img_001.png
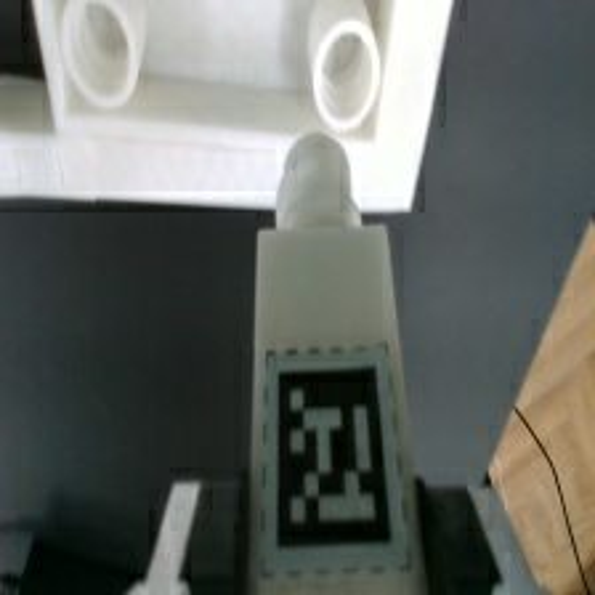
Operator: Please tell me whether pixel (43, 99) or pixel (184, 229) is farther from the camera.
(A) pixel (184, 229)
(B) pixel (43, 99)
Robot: (A)
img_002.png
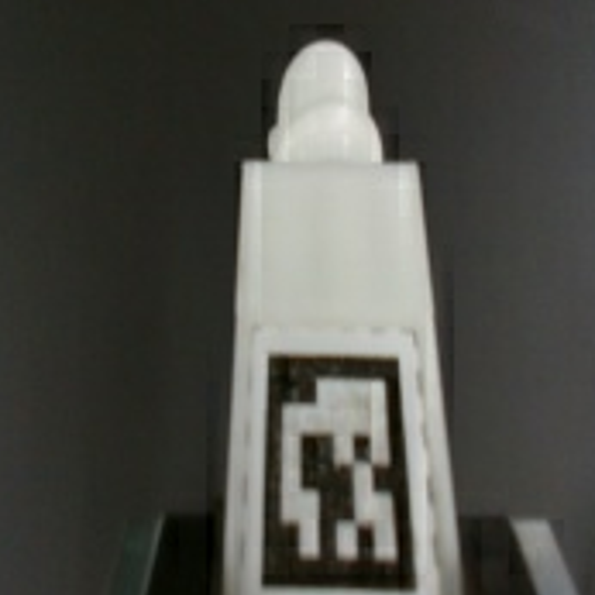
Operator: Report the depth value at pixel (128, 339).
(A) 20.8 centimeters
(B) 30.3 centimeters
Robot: (A)
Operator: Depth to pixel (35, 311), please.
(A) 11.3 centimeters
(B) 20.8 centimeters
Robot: (B)
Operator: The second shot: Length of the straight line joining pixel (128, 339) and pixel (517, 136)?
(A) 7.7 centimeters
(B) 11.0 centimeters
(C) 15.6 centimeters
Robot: (C)
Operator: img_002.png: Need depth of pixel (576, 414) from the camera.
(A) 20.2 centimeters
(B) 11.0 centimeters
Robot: (A)
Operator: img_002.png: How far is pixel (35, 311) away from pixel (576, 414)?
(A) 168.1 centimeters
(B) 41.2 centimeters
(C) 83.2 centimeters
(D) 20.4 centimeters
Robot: (D)
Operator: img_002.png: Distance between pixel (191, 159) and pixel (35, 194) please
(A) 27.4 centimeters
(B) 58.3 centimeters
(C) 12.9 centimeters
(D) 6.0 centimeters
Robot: (D)
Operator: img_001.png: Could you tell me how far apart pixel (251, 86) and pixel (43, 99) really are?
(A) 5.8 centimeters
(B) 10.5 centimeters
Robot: (B)
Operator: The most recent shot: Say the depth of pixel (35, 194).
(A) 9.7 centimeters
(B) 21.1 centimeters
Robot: (B)
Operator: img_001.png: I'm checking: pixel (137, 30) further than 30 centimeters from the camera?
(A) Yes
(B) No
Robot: (B)
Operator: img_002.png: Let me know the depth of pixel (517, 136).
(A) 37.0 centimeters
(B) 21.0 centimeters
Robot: (B)
